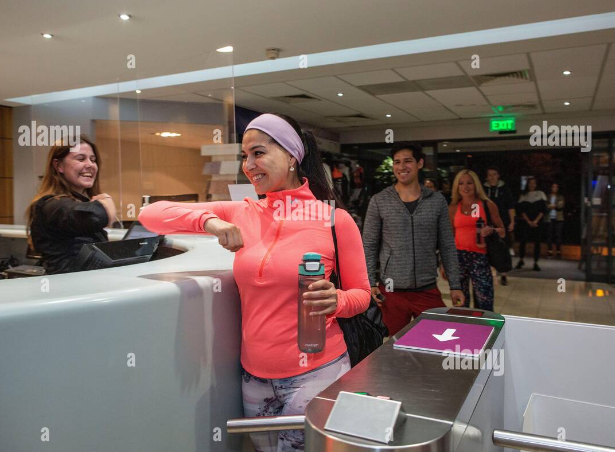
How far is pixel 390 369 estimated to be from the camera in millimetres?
1088

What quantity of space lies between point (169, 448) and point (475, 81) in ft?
19.8

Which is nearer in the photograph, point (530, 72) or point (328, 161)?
point (530, 72)

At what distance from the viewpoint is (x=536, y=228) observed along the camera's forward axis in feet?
29.5

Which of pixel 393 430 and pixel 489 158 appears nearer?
pixel 393 430

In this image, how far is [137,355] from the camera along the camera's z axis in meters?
1.16

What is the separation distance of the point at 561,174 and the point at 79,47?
7709 mm

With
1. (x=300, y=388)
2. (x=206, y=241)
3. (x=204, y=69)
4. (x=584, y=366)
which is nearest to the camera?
(x=300, y=388)

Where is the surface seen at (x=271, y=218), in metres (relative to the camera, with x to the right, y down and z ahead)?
(-0.11, -0.02, 1.50)

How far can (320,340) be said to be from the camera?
4.43 ft

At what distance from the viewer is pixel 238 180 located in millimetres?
3544

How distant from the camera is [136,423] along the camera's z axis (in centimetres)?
117

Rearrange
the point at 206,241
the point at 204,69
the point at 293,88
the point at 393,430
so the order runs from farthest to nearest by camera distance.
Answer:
1. the point at 293,88
2. the point at 204,69
3. the point at 206,241
4. the point at 393,430

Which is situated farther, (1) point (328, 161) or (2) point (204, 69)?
(1) point (328, 161)

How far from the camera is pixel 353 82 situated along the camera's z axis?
638 cm

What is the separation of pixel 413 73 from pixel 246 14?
7.80 feet

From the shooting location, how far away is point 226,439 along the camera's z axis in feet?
4.87

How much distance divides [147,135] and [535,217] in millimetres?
7069

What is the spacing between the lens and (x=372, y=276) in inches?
108

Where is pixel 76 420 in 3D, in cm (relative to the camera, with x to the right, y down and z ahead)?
(-48, 41, 104)

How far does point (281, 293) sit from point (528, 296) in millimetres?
5931

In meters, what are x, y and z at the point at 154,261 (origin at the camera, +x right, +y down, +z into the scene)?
(-0.50, 0.12, 1.63)

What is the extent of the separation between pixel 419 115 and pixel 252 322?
783 cm
